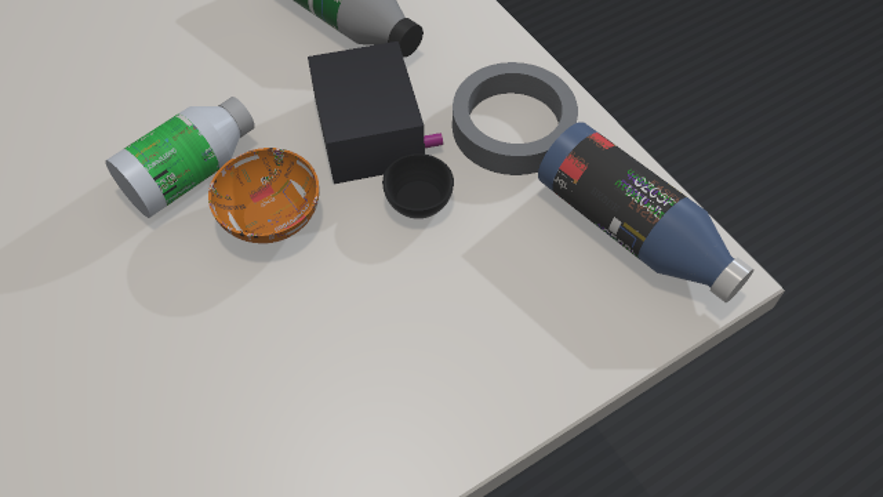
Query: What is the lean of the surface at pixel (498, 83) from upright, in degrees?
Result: 1
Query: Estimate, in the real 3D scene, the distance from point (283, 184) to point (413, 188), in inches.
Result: 4
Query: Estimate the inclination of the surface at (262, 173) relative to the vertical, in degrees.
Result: 37
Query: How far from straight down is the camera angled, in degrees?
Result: 33
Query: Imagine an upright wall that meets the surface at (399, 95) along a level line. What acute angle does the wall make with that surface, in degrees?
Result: 90
